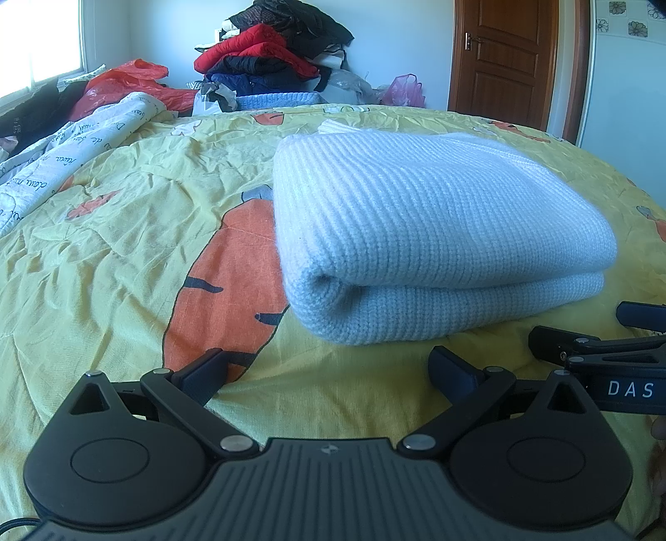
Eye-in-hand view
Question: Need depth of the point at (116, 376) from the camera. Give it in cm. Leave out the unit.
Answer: 13.0

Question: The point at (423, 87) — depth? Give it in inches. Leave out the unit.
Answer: 82.5

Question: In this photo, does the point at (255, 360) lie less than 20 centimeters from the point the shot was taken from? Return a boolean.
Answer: True

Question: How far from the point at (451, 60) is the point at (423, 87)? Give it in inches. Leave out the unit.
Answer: 14.4

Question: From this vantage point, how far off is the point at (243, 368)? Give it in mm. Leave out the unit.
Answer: 138

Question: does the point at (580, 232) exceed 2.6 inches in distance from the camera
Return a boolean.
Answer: True

